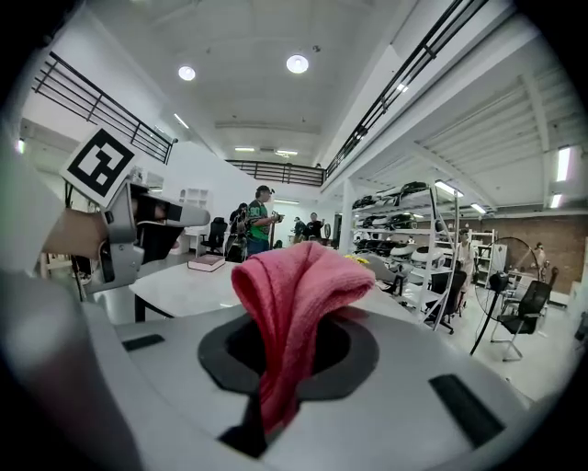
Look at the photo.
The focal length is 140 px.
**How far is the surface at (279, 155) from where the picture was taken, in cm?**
718.7 centimetres

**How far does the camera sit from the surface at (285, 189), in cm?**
531.9 centimetres

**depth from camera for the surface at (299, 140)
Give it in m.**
6.116 metres

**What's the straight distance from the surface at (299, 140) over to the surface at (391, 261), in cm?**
670.8 centimetres

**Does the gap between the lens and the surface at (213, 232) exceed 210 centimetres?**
Yes

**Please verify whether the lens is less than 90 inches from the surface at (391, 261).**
Yes

